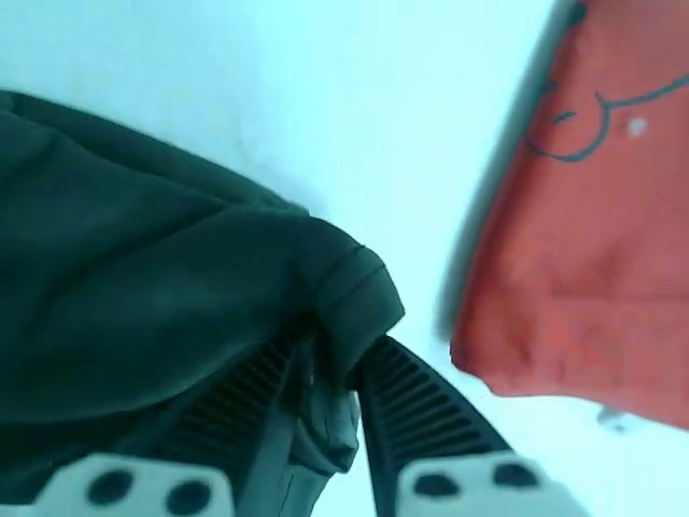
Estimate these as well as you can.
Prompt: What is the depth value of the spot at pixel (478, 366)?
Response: 17.7 centimetres

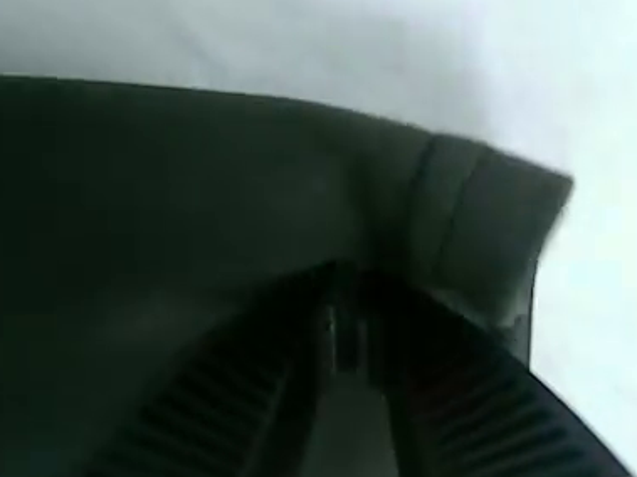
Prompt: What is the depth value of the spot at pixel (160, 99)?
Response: 12.4 centimetres

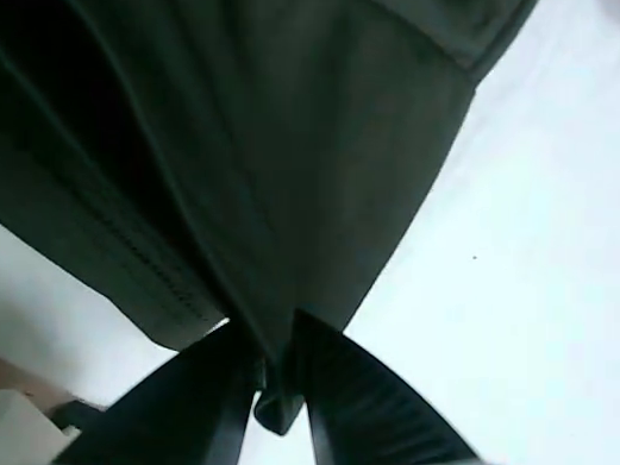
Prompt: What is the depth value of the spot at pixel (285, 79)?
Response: 15.5 centimetres

